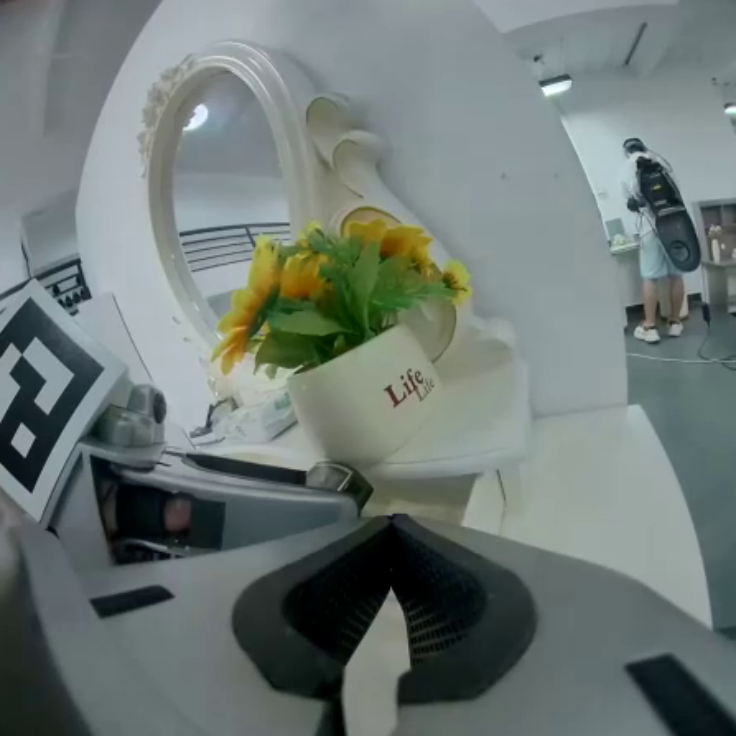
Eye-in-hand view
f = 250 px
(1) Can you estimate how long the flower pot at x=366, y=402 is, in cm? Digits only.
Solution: 11.0
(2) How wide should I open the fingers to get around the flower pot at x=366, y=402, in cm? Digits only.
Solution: 7.4
